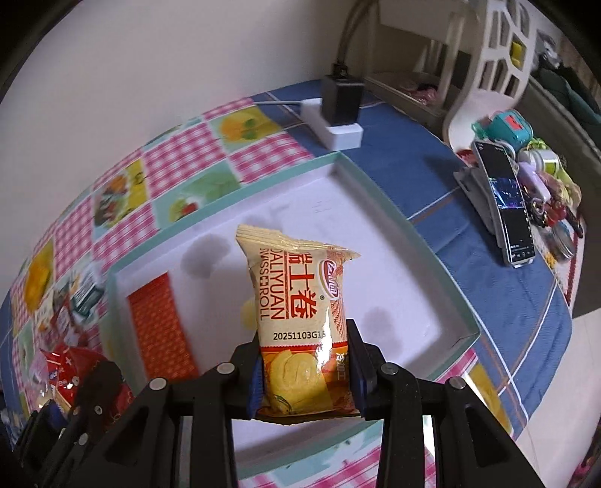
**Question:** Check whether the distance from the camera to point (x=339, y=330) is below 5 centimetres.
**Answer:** Nope

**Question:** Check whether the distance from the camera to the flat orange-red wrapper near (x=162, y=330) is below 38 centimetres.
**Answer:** Yep

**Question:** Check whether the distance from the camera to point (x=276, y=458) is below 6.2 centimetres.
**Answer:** Nope

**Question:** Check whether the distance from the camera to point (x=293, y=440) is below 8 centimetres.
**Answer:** Nope

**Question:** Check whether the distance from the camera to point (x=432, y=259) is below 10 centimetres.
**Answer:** Nope

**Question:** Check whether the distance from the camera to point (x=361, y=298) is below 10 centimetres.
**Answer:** Nope

